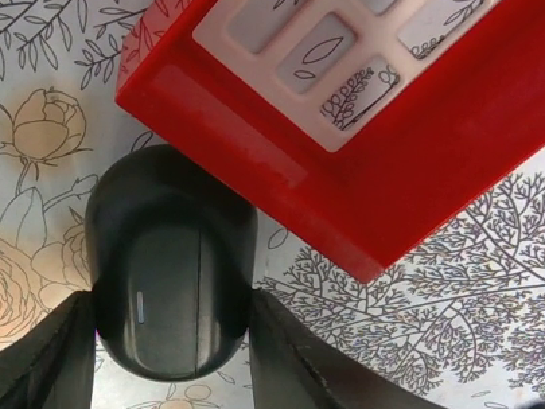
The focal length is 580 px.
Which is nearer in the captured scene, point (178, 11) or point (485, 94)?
point (178, 11)

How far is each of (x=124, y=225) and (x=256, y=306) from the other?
36mm

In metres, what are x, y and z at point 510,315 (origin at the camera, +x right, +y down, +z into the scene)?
(0.070, 0.033, 0.185)

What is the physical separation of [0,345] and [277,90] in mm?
110

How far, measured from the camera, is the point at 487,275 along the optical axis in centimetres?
17.4

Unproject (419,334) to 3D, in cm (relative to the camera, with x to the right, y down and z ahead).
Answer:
(4.4, 4.0, 18.4)

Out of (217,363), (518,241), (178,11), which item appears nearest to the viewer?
(178,11)

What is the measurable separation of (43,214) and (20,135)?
2.2 centimetres

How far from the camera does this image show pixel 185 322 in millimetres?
136

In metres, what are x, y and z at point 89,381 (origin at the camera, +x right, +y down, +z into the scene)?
(-0.043, 0.042, 0.131)

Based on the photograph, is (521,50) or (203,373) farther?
(203,373)

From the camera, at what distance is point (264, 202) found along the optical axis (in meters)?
0.108

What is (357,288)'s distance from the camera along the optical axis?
0.170 m

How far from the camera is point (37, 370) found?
0.284 ft

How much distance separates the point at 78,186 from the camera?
13.8 cm

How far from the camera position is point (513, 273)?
176mm

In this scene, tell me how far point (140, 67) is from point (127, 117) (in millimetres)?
41

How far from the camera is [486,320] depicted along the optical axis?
18.5 centimetres

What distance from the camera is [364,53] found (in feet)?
0.427

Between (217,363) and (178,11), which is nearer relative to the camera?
(178,11)

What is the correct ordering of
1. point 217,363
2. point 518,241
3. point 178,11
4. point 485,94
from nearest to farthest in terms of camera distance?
point 178,11
point 485,94
point 217,363
point 518,241

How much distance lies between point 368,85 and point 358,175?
0.065 feet

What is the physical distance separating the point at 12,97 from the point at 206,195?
4.8 cm
